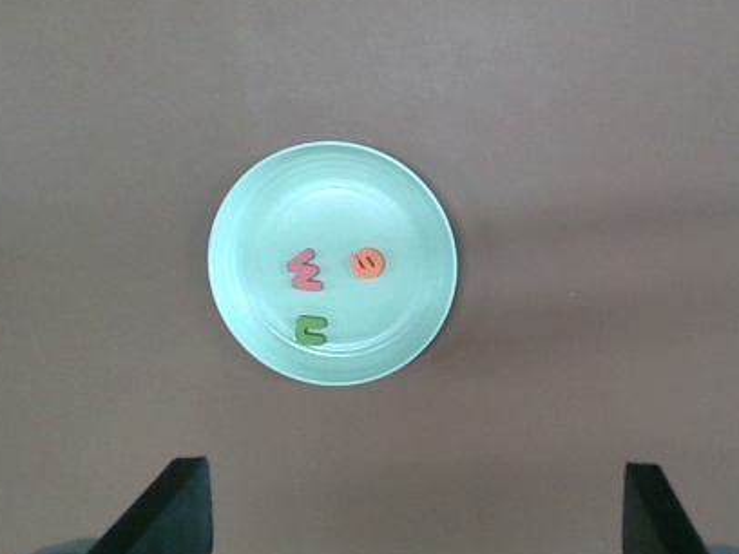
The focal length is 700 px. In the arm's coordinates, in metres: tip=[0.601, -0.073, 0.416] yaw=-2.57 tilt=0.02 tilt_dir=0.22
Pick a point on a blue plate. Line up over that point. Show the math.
Blue plate: at (330, 245)
Going straight down, the gripper lands at: (459, 237)
Error right in the image ~ -0.106 m
Error up in the image ~ -0.003 m
Image right, in the arm's axes = (cos(yaw), sin(yaw)) = (cos(-2.57), sin(-2.57)) = (-0.841, -0.541)
Image up, in the arm's axes = (-sin(yaw), cos(yaw)) = (0.541, -0.841)
Move = error right * image right + error up * image up = -0.106 * (-0.841, -0.541) + (-0.003) * (0.541, -0.841) = (0.088, 0.060) m
Target = tip + move = (0.601, -0.073) + (0.088, 0.060) = (0.689, -0.013) m
Length of the move = sqrt(0.088**2 + 0.060**2) = 0.107 m
Lined up before the move (within 0.02 m)? 0.107 >= 0.02, so no
